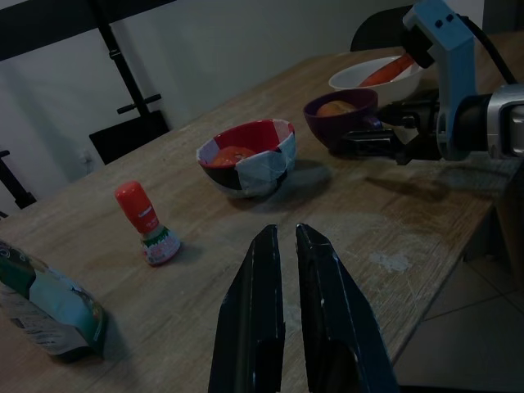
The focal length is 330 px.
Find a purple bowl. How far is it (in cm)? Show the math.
Location: (330, 128)
Edges: (313, 134), (370, 90)
Apparent span = sqrt((370 - 313)^2 + (134 - 90)^2) = 72 px
True span: about 10.0 cm
Distance = focal length * true span / apparent span = 330 * 10.0 / 72 = 45.8 cm
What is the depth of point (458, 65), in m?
0.280
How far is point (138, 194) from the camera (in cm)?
33.1
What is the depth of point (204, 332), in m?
0.268
